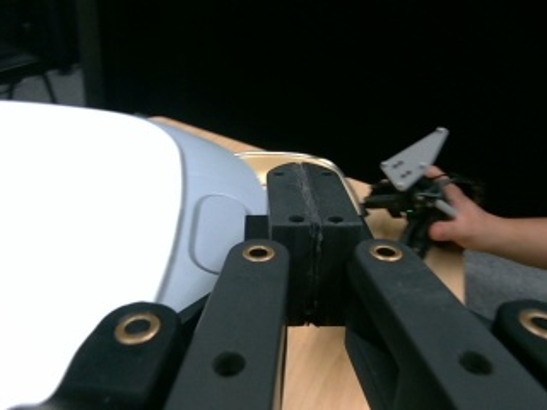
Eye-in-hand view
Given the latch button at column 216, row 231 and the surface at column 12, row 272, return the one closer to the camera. The surface at column 12, row 272.
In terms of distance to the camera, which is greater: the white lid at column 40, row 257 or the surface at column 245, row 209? The surface at column 245, row 209.
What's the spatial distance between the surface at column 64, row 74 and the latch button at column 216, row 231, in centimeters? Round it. 272 cm.
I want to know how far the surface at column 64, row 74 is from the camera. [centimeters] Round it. 235 cm.
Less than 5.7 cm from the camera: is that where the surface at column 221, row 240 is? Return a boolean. False
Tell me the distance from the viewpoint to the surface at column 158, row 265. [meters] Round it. 0.12 m.
